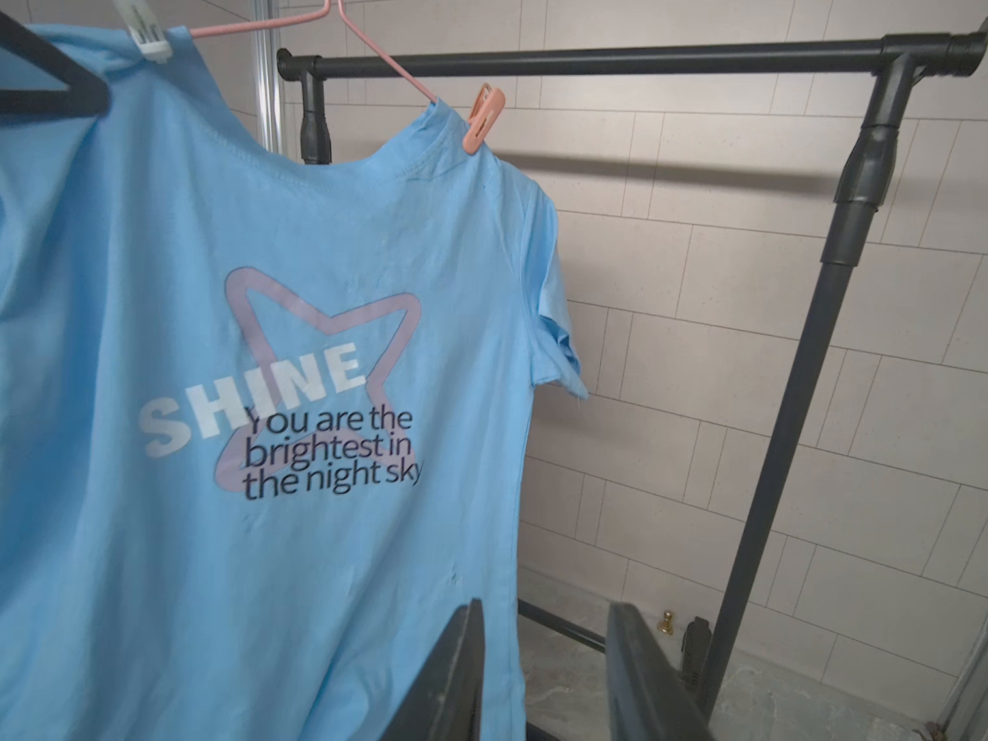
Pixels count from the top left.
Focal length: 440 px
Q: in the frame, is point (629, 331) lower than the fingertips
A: No
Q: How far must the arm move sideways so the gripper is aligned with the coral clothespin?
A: Left 5.5 cm
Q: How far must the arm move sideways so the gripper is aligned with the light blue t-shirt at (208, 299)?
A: Left 21.2 cm
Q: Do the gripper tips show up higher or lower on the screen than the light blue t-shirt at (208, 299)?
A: Lower
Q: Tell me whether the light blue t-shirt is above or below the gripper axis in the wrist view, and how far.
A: Up 0.5 cm
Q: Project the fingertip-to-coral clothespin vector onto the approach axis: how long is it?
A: 37.3 cm
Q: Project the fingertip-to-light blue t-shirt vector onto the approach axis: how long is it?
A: 20.2 cm
